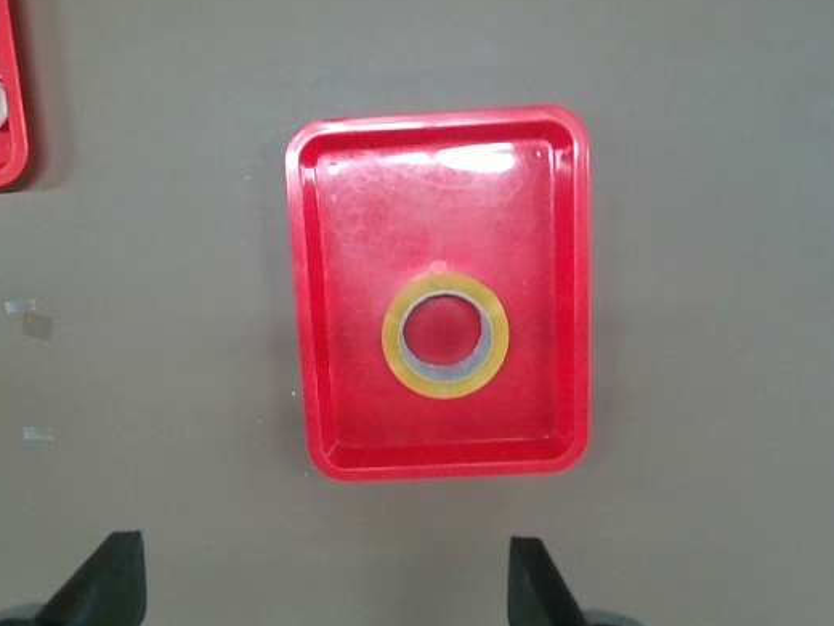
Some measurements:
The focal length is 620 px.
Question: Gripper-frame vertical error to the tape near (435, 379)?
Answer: 3.4 cm down

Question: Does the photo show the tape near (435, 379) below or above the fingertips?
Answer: above

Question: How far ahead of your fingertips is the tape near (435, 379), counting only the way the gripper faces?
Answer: approximately 39.0 cm

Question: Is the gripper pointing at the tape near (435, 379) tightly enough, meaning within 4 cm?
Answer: no

